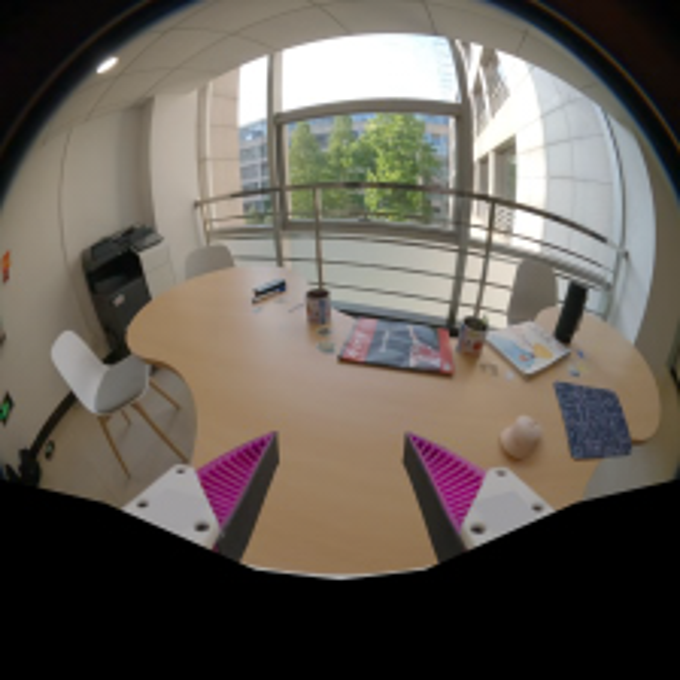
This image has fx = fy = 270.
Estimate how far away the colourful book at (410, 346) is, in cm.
71.4
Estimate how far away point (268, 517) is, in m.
0.33
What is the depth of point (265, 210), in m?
2.15
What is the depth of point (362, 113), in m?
1.43
